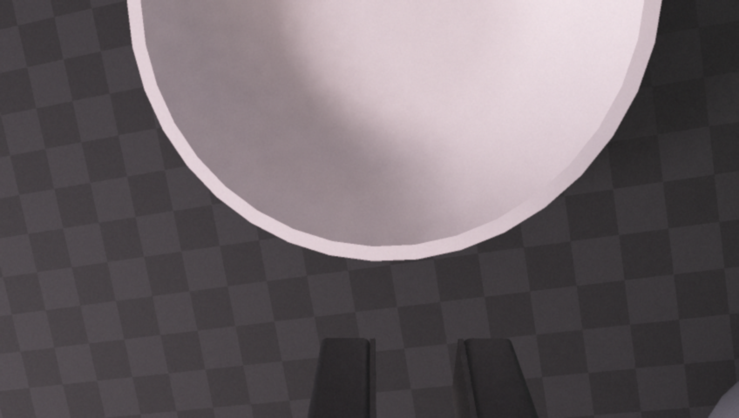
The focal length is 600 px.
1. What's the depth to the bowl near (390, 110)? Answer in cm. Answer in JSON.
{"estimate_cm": 14.0}
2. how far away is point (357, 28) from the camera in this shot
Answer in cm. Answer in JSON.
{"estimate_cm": 13.9}
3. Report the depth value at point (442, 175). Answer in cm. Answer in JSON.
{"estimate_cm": 13.5}
